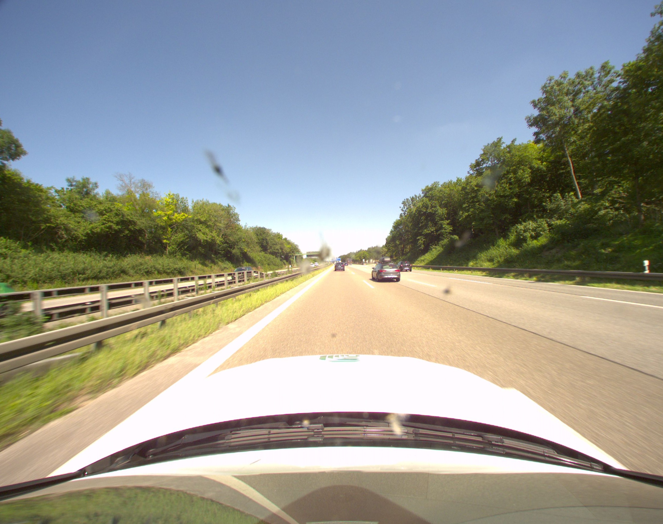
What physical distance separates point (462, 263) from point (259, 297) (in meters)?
32.0

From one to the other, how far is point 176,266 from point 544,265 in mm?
47529

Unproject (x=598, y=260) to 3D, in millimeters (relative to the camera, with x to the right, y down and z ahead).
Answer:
(18148, 16, 17183)

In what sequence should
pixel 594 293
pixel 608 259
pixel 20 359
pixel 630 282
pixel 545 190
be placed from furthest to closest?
pixel 545 190 > pixel 608 259 > pixel 630 282 > pixel 594 293 > pixel 20 359

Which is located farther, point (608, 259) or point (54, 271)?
point (54, 271)

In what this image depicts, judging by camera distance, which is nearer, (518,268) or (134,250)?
(518,268)

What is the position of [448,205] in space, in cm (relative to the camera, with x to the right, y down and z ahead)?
(2849, -1388, 6305)

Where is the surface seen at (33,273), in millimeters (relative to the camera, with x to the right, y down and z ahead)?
(-25903, 1076, 21227)

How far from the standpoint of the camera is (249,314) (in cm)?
721

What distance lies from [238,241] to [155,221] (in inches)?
1126

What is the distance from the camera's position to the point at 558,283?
14.4 meters

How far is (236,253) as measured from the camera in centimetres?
6730

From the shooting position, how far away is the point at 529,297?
9.38 m

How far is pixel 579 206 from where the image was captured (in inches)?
982

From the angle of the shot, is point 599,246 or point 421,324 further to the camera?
point 599,246

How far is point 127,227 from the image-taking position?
33.6 m

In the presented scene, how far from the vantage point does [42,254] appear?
81.9 ft

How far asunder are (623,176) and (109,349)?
2934cm

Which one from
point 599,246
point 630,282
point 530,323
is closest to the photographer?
point 530,323

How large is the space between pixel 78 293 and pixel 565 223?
106ft

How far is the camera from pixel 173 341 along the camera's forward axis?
426 cm

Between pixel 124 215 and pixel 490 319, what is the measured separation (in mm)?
42527

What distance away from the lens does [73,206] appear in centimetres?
2972
